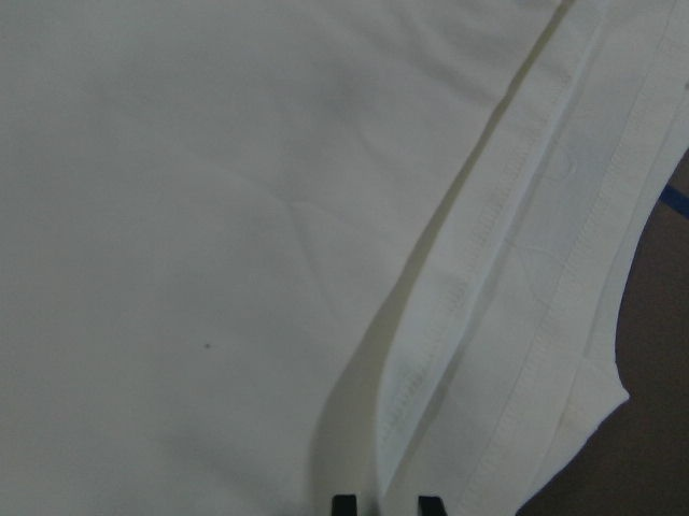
The point at (113, 213) nearer to the lens than the point at (616, 304)?
Answer: Yes.
the depth at the point at (654, 420) in cm?
Answer: ~20.4 centimeters.
Find the depth of the point at (567, 276). (in cm)
Answer: ~20.8 centimeters.
Less than 53 centimeters between the lens and the point at (631, 281)?
Answer: Yes.
Camera distance of the point at (354, 85) in cm?
Answer: ~21.4 centimeters.
How far apart are the point at (567, 276) and the point at (654, 420) in real space, point to point in cm?
Answer: ~6.8 centimeters.
Can you tell if the point at (490, 248) is more than 10 centimeters away from the camera?
Answer: Yes.
